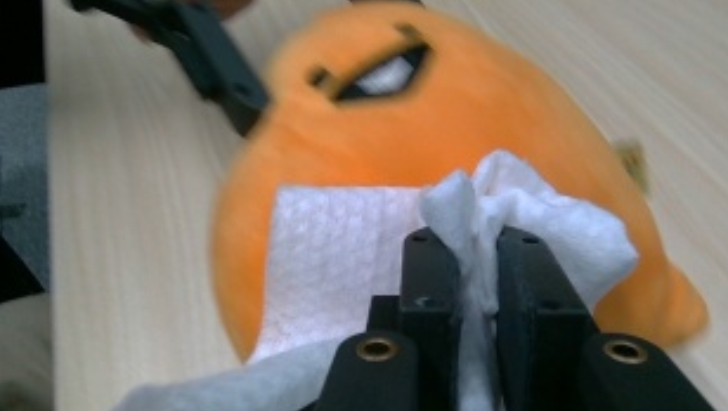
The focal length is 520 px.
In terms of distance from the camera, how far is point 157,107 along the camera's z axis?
30.9 cm

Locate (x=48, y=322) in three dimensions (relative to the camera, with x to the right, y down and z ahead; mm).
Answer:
(-188, 71, 326)

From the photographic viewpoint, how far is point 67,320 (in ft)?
0.73

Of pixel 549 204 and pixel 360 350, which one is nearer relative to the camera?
pixel 360 350

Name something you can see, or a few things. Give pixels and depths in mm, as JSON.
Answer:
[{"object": "wipe", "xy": [332, 253], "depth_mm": 104}]

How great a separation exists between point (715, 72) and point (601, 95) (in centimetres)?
6.8

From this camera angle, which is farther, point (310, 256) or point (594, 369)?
point (310, 256)

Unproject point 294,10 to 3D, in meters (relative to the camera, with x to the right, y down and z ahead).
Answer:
(-0.046, -0.132, 0.360)

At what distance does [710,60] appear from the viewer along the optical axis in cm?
27.6

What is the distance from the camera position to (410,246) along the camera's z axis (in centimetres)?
9.2

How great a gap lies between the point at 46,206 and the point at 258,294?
52.72 inches

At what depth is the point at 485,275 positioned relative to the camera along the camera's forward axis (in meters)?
0.10

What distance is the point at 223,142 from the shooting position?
28.1cm

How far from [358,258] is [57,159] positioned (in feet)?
0.81

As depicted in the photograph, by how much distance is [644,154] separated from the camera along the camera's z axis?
237 mm

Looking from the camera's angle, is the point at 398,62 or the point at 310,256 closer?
the point at 310,256

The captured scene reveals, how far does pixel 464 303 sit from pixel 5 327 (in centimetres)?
33.1

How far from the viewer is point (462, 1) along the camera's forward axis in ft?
1.14
